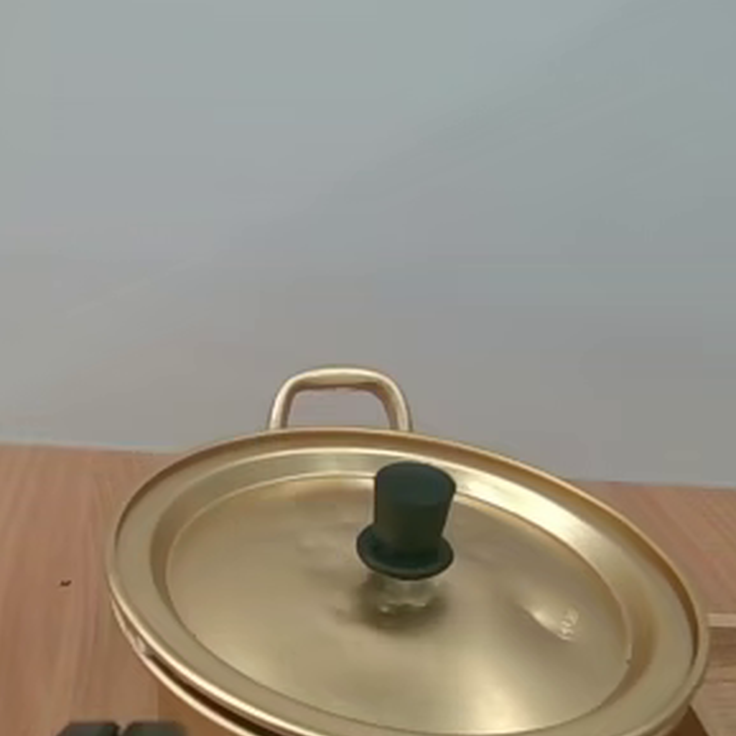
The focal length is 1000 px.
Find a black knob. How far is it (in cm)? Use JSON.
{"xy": [403, 546], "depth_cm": 27.4}
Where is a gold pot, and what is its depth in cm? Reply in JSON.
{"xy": [413, 648], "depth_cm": 25.3}
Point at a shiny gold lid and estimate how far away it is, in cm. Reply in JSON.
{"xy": [556, 635], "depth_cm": 26.6}
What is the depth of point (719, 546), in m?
0.457
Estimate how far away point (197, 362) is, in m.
0.468
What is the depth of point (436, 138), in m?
0.417
